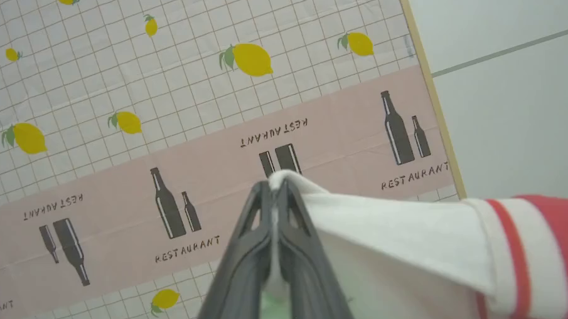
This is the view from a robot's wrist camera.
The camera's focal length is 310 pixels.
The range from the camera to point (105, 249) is 72.0 cm.
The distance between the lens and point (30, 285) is 71.3 cm.
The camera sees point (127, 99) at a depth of 71.2 cm.
